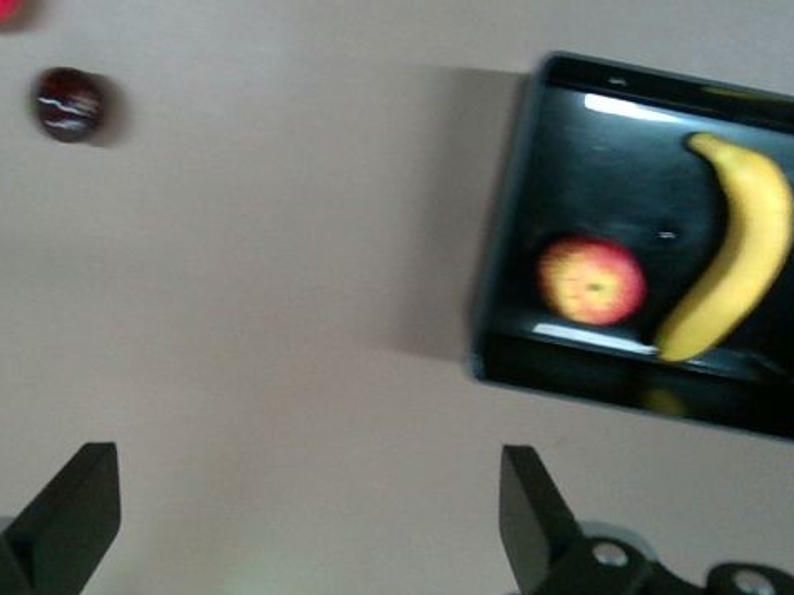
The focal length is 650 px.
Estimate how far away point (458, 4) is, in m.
0.523
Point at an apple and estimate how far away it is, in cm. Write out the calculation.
Pixel: (590, 283)
Opposite edges: (537, 272), (644, 290)
Span in the image = √((644 - 537)² + (290 - 272)²) = 109 px
Actual span ≈ 8.1 cm
Distance from the camera = focal length · actual span / span in the image = 650 · 8.1 / 109 = 48.3 cm
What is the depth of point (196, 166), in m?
0.562
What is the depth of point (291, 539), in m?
0.629
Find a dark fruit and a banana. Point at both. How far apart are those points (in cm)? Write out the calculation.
Dark fruit: pixel (67, 106), depth ≈ 51.0 cm
Banana: pixel (739, 244), depth ≈ 51.1 cm
Gap in the image plane ≈ 54.4 cm
Depth gap = 51.1 - 51.0 = 0.1 cm
Total distance = √(gap in the image plane² + depth gap²) = √(54.4² + 0.1²) = 54.4 cm
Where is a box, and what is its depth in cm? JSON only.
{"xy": [594, 378], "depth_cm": 52.3}
